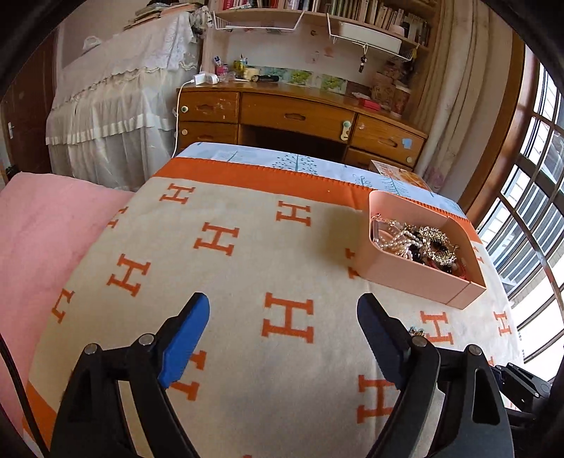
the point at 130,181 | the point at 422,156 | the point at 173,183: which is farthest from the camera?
the point at 130,181

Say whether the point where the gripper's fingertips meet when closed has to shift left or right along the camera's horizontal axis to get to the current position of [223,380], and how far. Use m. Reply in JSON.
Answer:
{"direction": "left", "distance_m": 0.044}

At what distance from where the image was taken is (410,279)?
0.658 feet

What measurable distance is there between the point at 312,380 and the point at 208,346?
0.09 metres

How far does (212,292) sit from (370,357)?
0.519 feet

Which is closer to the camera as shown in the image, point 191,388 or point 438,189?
point 191,388

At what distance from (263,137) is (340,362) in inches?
40.69

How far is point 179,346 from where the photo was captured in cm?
7.4

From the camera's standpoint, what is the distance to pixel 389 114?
2.682ft

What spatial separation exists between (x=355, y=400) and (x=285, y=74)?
4.892ft

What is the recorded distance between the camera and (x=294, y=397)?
13.5cm

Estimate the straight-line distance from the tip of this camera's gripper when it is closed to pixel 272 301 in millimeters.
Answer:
68

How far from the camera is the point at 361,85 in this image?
40.23 inches

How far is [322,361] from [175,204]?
261 millimetres

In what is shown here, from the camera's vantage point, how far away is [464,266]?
219 mm

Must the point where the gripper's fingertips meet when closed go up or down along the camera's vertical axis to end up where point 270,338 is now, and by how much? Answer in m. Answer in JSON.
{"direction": "down", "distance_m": 0.049}

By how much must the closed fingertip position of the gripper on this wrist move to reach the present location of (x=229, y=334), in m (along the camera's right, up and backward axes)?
(-0.043, -0.046, -0.036)

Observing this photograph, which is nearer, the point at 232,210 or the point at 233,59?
the point at 232,210

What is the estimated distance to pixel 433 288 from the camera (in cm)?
19.7

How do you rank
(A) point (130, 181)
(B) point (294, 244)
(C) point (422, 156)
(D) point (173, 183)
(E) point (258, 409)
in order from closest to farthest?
1. (E) point (258, 409)
2. (B) point (294, 244)
3. (D) point (173, 183)
4. (C) point (422, 156)
5. (A) point (130, 181)

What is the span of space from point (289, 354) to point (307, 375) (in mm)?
23

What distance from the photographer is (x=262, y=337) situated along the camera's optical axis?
16.9cm

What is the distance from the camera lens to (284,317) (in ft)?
0.60

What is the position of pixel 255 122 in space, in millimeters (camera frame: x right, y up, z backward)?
(-112, 514, -855)

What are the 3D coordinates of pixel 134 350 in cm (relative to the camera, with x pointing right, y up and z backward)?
(-5.6, -4.3, -6.1)

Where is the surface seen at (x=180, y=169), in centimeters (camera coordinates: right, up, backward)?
(-17.4, 11.9, -33.5)

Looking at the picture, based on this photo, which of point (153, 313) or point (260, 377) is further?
point (153, 313)
